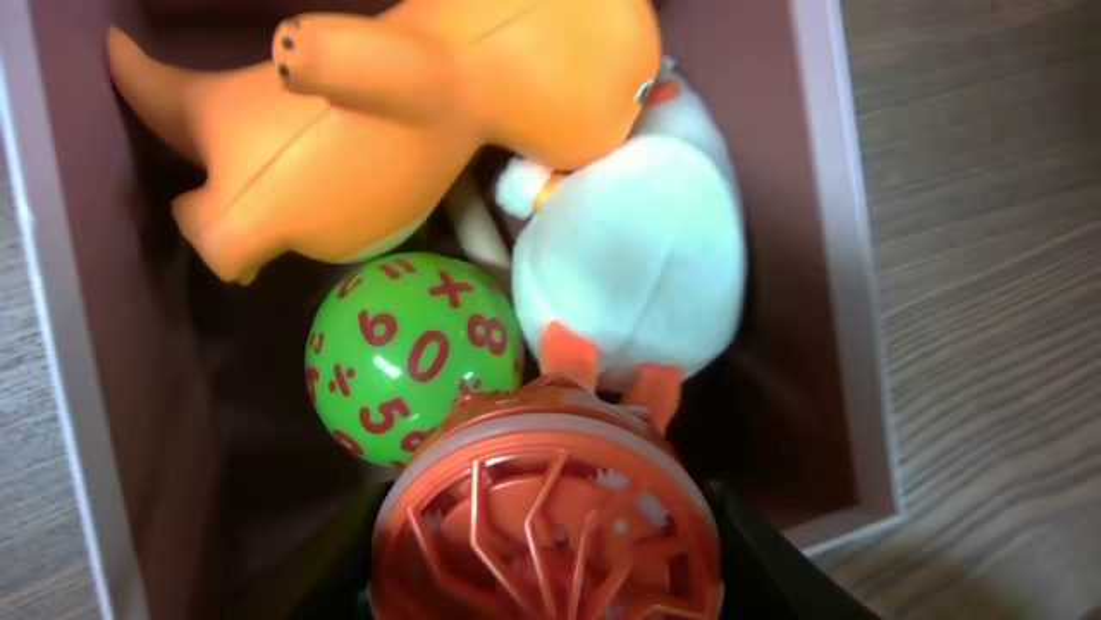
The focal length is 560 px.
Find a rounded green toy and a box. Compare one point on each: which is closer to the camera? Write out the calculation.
Rounded green toy: at (415, 345), depth: about 14.5 cm
Box: at (212, 471), depth: about 18.1 cm
Compare the depths: 14.5 < 18.1
Closer to the camera: rounded green toy
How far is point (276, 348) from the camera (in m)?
0.194
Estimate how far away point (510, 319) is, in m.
0.167
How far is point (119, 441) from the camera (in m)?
0.115
